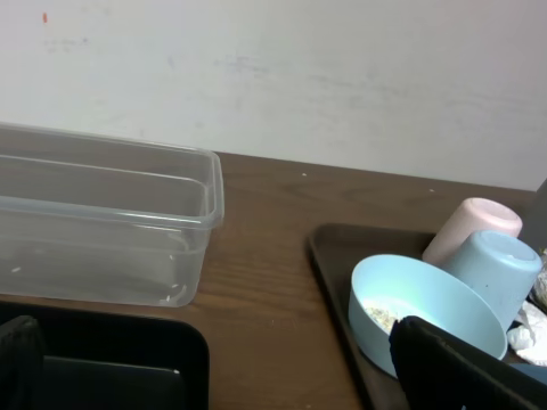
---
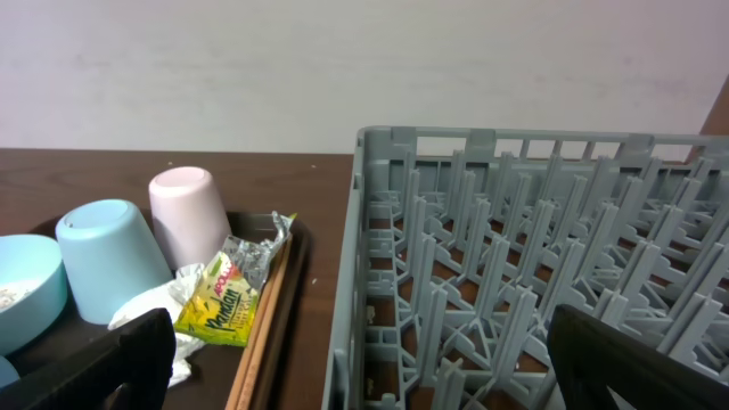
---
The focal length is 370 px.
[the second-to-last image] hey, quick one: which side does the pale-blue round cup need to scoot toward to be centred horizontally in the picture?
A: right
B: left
B

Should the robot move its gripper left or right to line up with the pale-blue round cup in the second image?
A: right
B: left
B

